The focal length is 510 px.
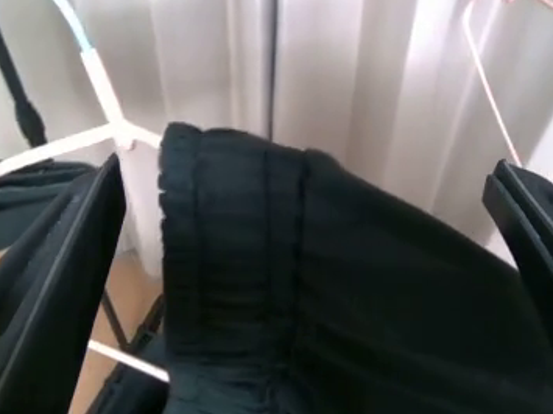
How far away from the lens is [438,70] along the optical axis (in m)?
0.702

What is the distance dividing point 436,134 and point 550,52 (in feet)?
0.694

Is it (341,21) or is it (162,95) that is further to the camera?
(162,95)

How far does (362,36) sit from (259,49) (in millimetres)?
152

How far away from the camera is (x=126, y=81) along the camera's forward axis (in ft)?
3.122

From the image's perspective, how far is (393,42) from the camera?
2.236ft

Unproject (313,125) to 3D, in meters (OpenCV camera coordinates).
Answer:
(0.062, -0.136, 0.849)

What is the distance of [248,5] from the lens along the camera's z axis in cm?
71.9

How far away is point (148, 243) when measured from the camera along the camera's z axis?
52.99 inches

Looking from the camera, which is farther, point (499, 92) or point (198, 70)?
point (198, 70)

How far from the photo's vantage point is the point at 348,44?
73.2 centimetres

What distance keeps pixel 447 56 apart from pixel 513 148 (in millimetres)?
165

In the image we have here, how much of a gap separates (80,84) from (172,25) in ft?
1.039

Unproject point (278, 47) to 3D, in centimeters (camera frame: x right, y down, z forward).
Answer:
(0.2, -23.4, 74.3)

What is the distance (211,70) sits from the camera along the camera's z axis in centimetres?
85.5

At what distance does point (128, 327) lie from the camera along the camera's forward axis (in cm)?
143.2

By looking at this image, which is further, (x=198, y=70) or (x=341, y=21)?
(x=198, y=70)

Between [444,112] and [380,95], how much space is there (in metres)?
0.101

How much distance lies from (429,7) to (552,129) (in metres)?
0.234

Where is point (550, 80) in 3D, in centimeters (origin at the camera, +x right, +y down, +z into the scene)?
(34.6, -16.1, 64.1)

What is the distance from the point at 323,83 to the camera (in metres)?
0.786
